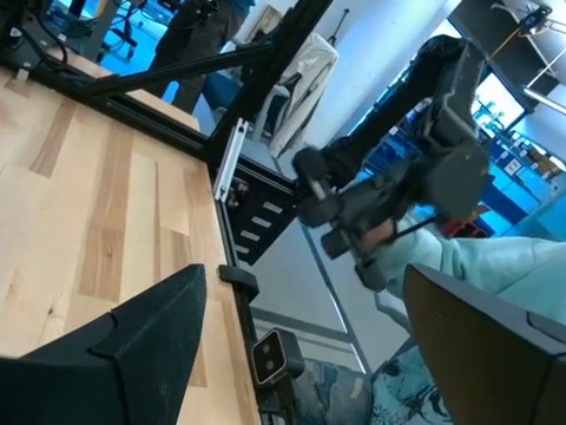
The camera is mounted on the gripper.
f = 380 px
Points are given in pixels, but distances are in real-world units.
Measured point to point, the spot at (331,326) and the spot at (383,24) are 3.11 m apart.
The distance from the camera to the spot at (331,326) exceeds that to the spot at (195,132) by 1.48 m.
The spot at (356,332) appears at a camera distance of 2.33 m.
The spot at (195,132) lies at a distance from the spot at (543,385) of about 0.71 m.
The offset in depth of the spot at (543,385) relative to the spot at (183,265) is -0.40 m.
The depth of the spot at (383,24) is 3.84 m.
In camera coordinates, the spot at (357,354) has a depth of 2.15 m.
